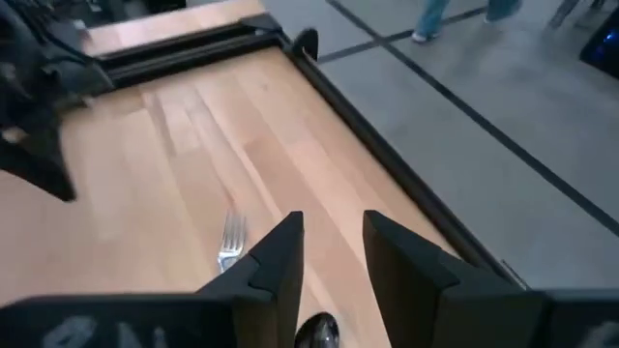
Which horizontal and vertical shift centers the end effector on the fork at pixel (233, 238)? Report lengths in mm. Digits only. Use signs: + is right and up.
-93, -130

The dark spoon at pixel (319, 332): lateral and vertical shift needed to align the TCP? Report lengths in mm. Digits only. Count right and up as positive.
-1, -175

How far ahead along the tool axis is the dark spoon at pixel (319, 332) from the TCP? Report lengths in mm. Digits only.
115

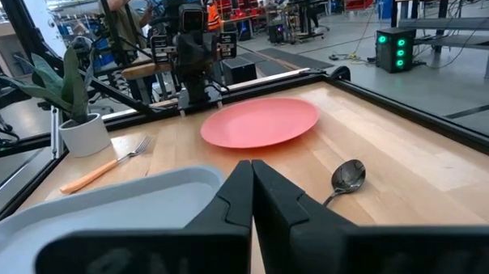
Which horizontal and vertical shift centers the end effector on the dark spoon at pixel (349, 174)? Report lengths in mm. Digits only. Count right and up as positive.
148, -125

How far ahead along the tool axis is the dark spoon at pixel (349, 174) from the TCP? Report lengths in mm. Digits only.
209

